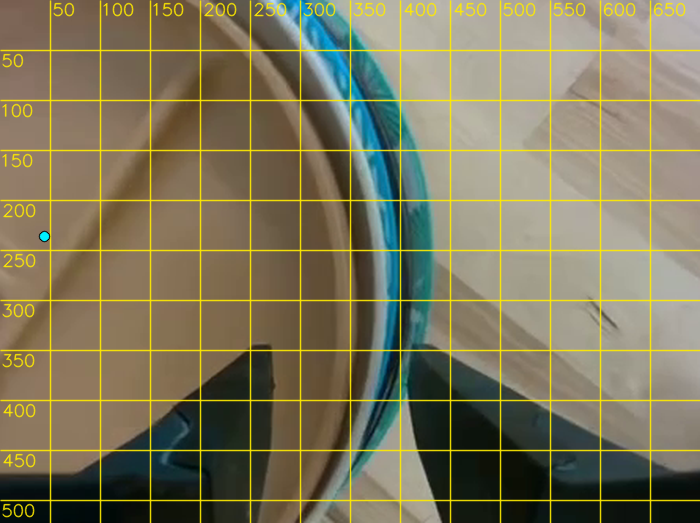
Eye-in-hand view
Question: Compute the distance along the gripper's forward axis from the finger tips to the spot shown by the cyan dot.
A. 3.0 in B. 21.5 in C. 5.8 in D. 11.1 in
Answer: A

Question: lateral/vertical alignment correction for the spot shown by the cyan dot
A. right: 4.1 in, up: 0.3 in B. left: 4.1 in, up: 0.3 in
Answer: B

